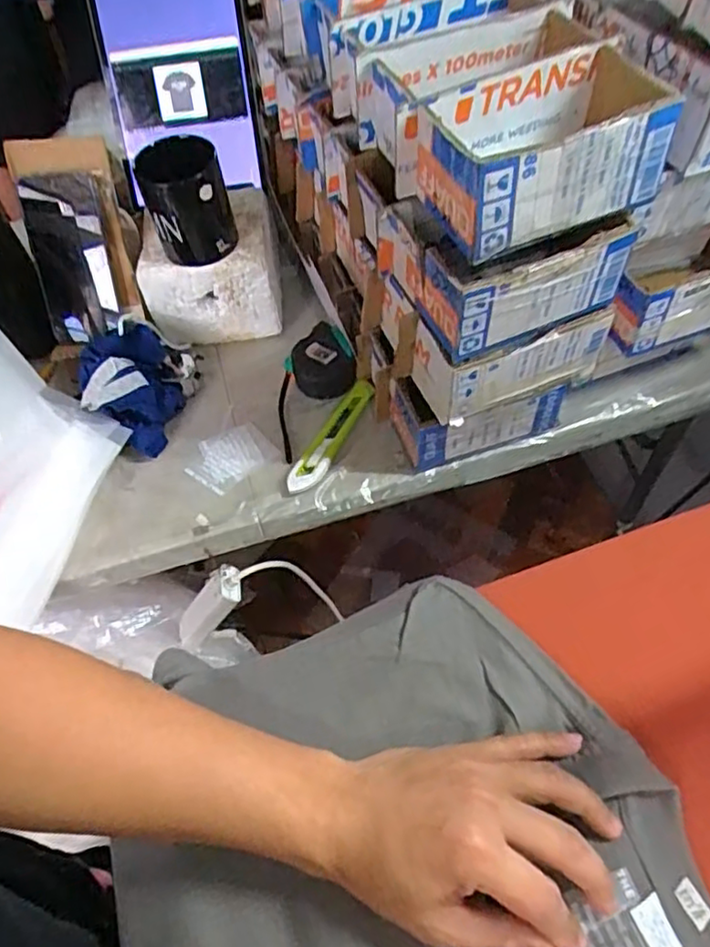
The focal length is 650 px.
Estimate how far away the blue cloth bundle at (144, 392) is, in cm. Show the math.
Opposite edges: (139, 322), (140, 456)
Physical size across the line of sight ≈ 14.5 cm
Size in the image = √((140 − 139)² + (456 − 322)²) = 134 px
Distance = focal length × physical size ÷ size in the image = 650 × 14.5 ÷ 134 = 70.3 cm
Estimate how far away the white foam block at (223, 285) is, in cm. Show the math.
Opposite edges: (233, 190), (233, 342)
Physical size across the line of sight ≈ 18.1 cm
Size in the image = 342 − 190 = 152 px
Distance = focal length × physical size ÷ size in the image = 650 × 18.1 ÷ 152 = 77.4 cm
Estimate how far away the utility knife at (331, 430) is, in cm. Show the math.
Opposite edges: (370, 383), (290, 494)
Physical size across the line of sight ≈ 14.6 cm
Size in the image = √((370 − 290)² + (494 − 383)²) = 137 px
Distance = focal length × physical size ÷ size in the image = 650 × 14.6 ÷ 137 = 69.3 cm
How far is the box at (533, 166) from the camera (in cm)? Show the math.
Opposite edges: (416, 193), (683, 100)
Physical size across the line of sight ≈ 20.3 cm
Size in the image = √((683 − 416)² + (193 − 100)²) = 283 px
Distance = focal length × physical size ÷ size in the image = 650 × 20.3 ÷ 283 = 46.6 cm
